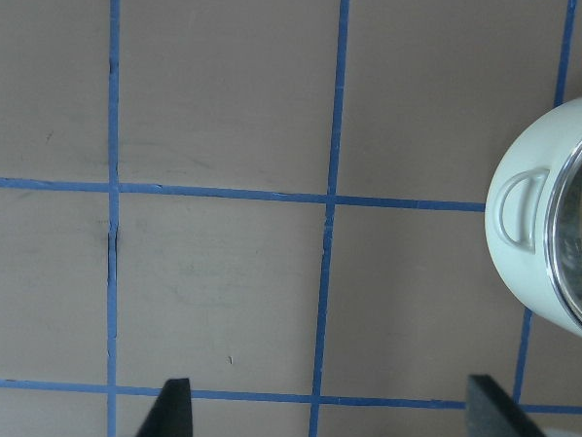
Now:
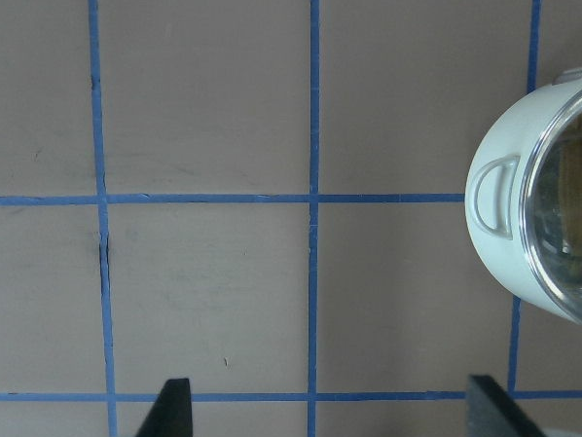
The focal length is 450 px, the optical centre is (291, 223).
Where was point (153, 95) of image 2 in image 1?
[172, 84]
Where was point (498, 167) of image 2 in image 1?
[526, 180]
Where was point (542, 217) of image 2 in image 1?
[565, 233]
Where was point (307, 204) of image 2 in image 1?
[323, 205]
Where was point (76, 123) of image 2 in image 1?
[91, 107]
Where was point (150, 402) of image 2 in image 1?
[151, 397]
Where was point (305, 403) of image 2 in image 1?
[308, 405]
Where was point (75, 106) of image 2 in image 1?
[91, 90]
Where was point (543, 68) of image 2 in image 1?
[572, 81]
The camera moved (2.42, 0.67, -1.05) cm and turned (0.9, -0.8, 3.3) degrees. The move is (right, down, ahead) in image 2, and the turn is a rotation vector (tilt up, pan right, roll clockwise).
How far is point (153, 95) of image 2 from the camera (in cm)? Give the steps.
Same point in image 1: (172, 84)
Lens distortion: small
With the camera's turn undone = (172, 84) rotated by (-0.9, 0.8, -3.3) degrees = (172, 99)
Parallax in x = 172 − 153 = 19 px
Pixels from centre = 172 − 291 = -119 px
Depth = (focal length × move right − pixels from centre × move ahead) ÷ parallax = (450 × 2.42 − (-119) × (-1.05)) ÷ 19 = (1089 − 124.95) ÷ 19 = 964.05 ÷ 19 = 50.7 cm
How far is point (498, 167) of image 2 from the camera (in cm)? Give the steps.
Same point in image 1: (526, 180)
Lens distortion: small
With the camera's turn undone = (526, 180) rotated by (-0.9, 0.8, -3.3) degrees = (531, 173)
Parallax in x = 531 − 498 = 33 px
Pixels from centre = 531 − 291 = 240 px
Depth = (focal length × move right − pixels from centre × move ahead) ÷ parallax = (450 × 2.42 − 240 × (-1.05)) ÷ 33 = (1089 − (-252)) ÷ 33 = 1341 ÷ 33 = 40.6 cm
